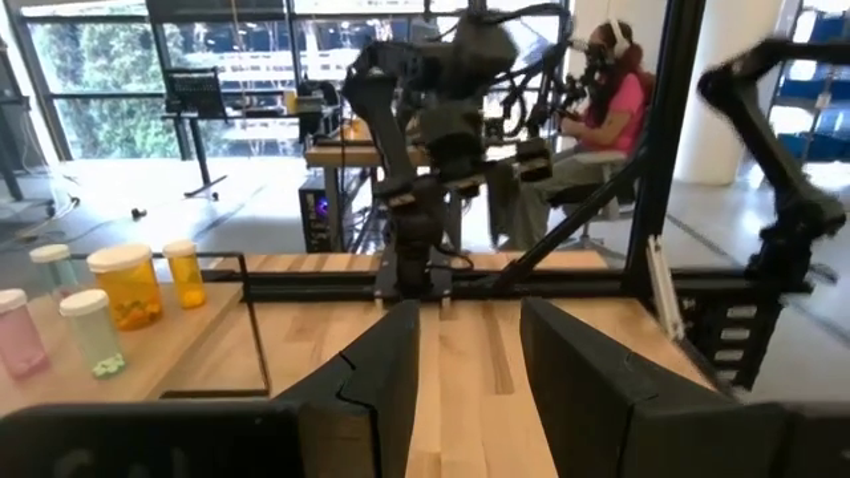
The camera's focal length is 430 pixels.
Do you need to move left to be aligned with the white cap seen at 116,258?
Yes.
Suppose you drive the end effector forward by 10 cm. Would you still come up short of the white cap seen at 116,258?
Yes.
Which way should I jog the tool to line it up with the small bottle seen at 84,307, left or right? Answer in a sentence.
To reach the small bottle seen at 84,307, the hand has to go left.
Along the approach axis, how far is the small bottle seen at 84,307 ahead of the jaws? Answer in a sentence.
Ignoring sideways offset, the small bottle seen at 84,307 is ahead of the fingertips along the approach axis by 16.0 cm.
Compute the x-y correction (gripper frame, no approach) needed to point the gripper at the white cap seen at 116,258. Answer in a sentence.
In the gripper's frame, pointing the fingers straight at the white cap seen at 116,258 calls for a shift of 27.0 cm to the left and 7.7 cm down.
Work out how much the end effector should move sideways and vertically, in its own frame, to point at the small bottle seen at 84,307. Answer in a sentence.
The alignment correction needed for the small bottle seen at 84,307 in the end effector's frame is 24.5 cm to the left and 8.5 cm down.
